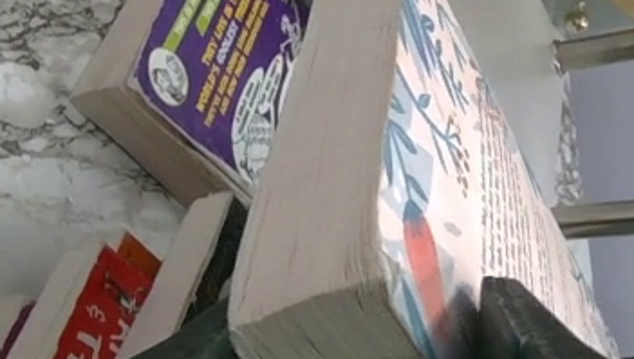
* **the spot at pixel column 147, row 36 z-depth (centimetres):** 31.0
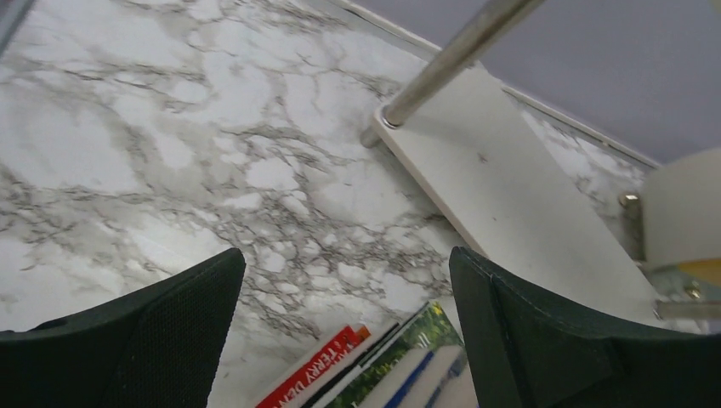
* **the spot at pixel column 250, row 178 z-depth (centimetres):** 40.6
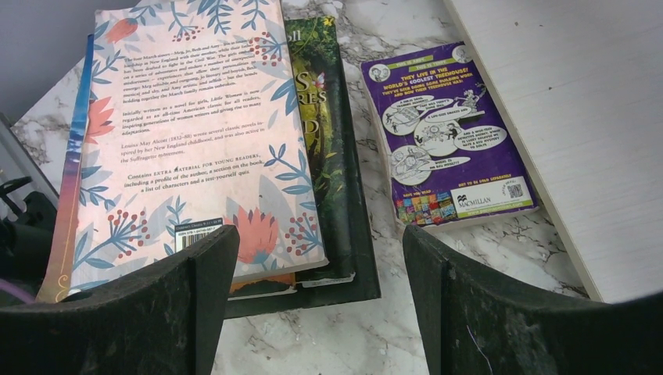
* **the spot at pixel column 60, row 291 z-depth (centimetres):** 16.5
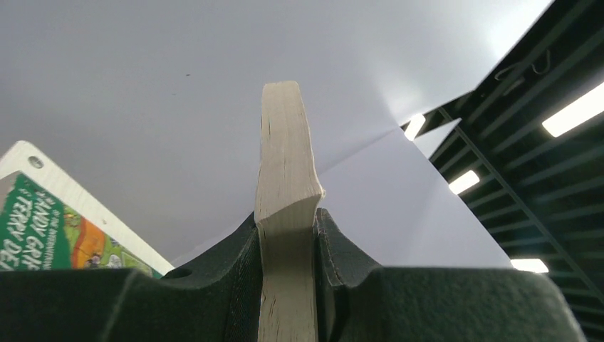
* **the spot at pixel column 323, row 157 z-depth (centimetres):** 84.1
